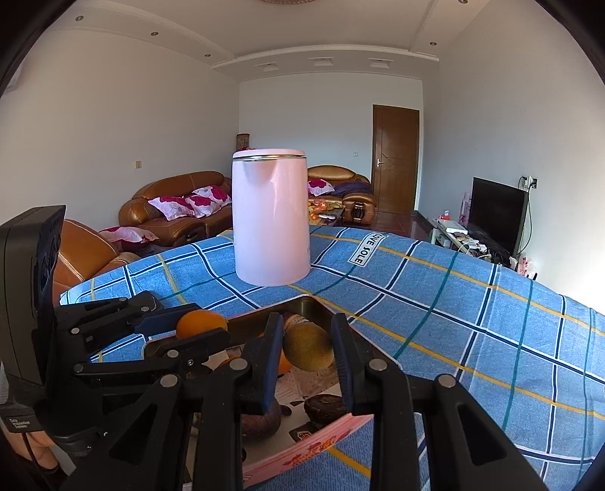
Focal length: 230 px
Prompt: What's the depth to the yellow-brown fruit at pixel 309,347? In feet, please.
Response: roughly 0.4 feet

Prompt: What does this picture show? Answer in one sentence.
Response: A black gripper reaches over a box holding fruit and other items on a table with a checked blue cloth, with a pink cylindrical container behind it and a living room in the background.

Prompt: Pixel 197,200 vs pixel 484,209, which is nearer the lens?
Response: pixel 484,209

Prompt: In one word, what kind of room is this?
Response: Lounge

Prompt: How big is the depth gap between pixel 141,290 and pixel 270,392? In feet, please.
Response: roughly 0.8 feet

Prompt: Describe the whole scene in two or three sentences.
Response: In the foreground, black gripper jaws are positioned around a round yellow-brown item above a box that also holds an orange fruit and some dark items. The box and a tall pink cylinder stand on a blue checked cloth. Behind them is a room with white walls, brown leather sofas with pink and white cushions, a brown door and a black television.

